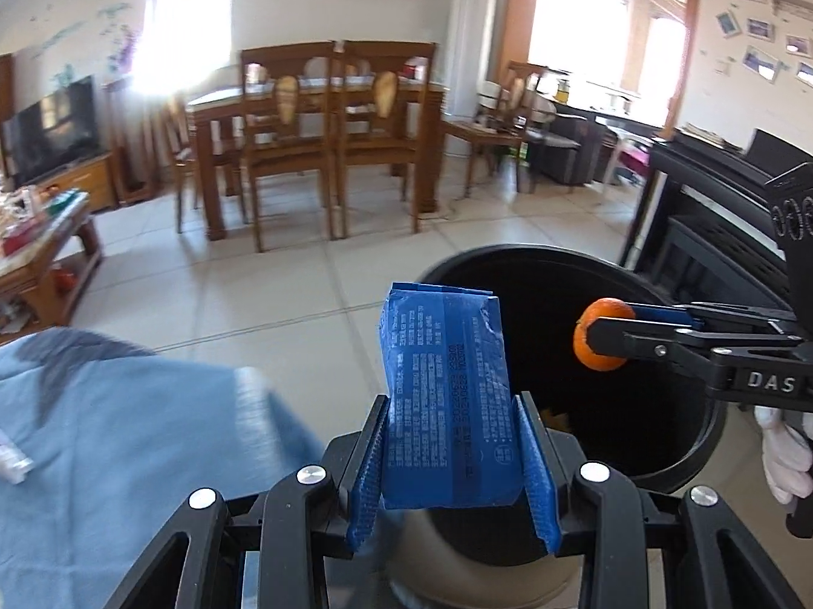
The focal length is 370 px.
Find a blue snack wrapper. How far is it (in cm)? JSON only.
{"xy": [450, 442], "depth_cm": 11.0}
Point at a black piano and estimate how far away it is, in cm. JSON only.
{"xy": [702, 237], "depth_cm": 124.9}
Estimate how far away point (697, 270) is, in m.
1.514
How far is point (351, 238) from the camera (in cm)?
184.8
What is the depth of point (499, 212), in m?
2.323
